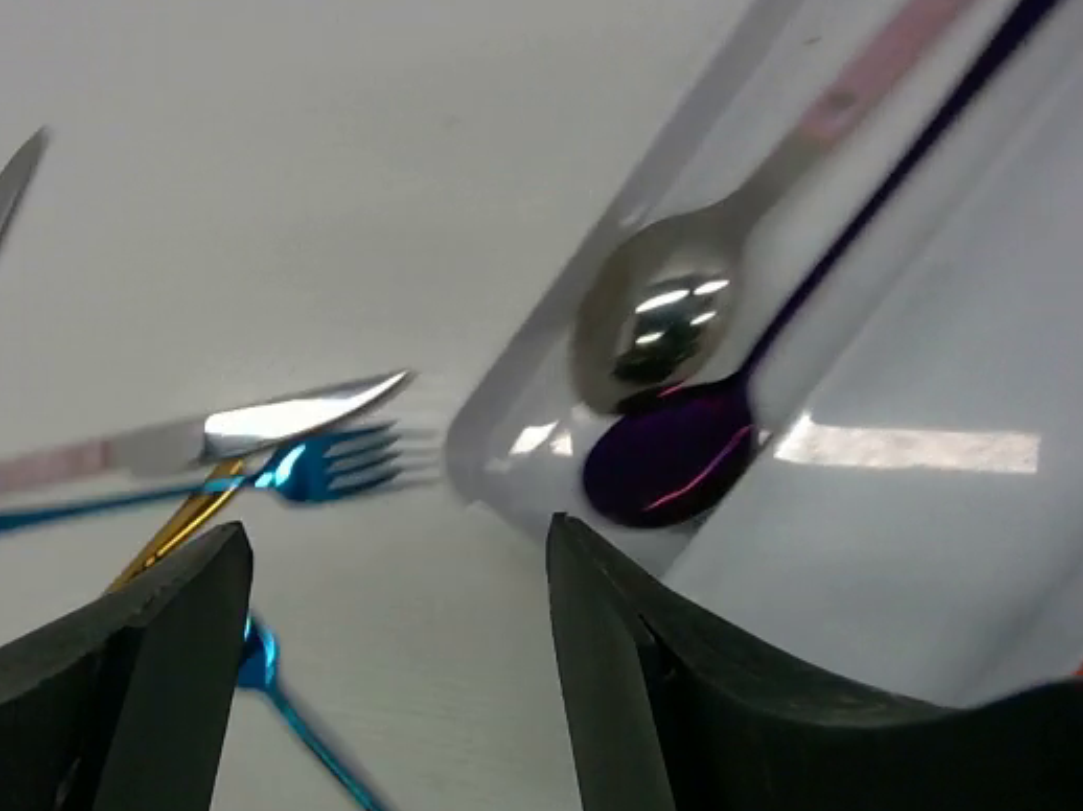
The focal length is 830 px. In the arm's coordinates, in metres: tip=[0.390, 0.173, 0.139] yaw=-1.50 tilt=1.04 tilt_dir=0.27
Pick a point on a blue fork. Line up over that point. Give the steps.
Blue fork: at (327, 467)
Going straight down, the gripper lands at: (534, 536)
Offset right in the image ≈ -0.068 m
Offset up in the image ≈ 0.025 m
Image right, in the arm's axes = (cos(yaw), sin(yaw)) = (cos(-1.50), sin(-1.50)) = (0.071, -0.997)
Image up, in the arm's axes = (-sin(yaw), cos(yaw)) = (0.997, 0.071)
Move = offset right * image right + offset up * image up = -0.068 * (0.071, -0.997) + 0.025 * (0.997, 0.071) = (0.020, 0.070) m
Goal = tip + move = (0.390, 0.173) + (0.020, 0.070) = (0.410, 0.243) m
Distance to move = sqrt(0.020^2 + 0.070^2) = 0.073 m
Lined up to begin with (within 0.02 m)? 0.073 >= 0.02, so no
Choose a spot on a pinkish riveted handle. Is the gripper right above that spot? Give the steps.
Pinkish riveted handle: at (80, 460)
Going straight down, the gripper lands at: (534, 536)
Offset right in the image ≈ -0.171 m
Offset up in the image ≈ 0.031 m
Image right, in the arm's axes = (cos(yaw), sin(yaw)) = (cos(-1.50), sin(-1.50)) = (0.071, -0.997)
Image up, in the arm's axes = (-sin(yaw), cos(yaw)) = (0.997, 0.071)
Move = offset right * image right + offset up * image up = -0.171 * (0.071, -0.997) + 0.031 * (0.997, 0.071) = (0.019, 0.173) m
Goal = tip + move = (0.390, 0.173) + (0.019, 0.173) = (0.409, 0.346) m
Distance to move = sqrt(0.019^2 + 0.173^2) = 0.174 m
Lined up (within 0.02 m)? 0.174 >= 0.02, so no
